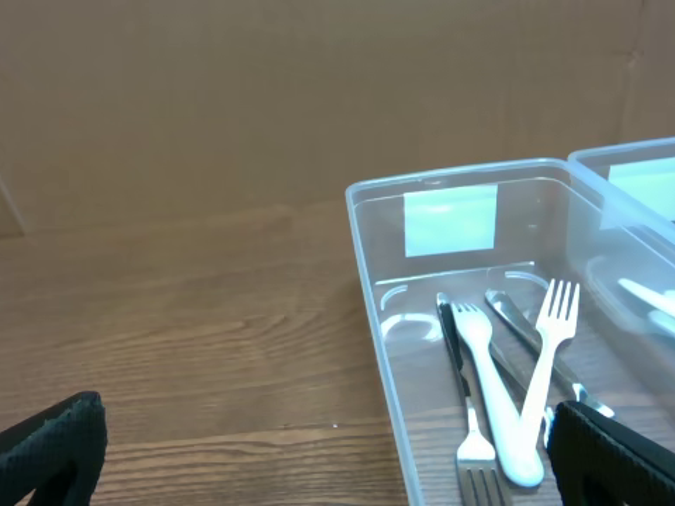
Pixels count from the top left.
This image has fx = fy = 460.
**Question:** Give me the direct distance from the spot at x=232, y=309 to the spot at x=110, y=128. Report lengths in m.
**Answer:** 0.315

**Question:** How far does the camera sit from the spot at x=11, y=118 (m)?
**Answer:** 0.554

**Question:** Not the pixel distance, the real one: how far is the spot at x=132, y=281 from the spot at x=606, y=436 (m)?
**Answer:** 0.487

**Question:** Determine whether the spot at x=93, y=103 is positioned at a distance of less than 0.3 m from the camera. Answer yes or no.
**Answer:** no

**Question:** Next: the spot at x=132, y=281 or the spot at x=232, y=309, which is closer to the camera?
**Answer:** spot at x=232, y=309

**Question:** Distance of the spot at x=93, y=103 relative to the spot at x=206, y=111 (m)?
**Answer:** 0.136

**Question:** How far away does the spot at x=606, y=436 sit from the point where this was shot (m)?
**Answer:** 0.077

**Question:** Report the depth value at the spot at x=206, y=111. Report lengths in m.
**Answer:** 0.559

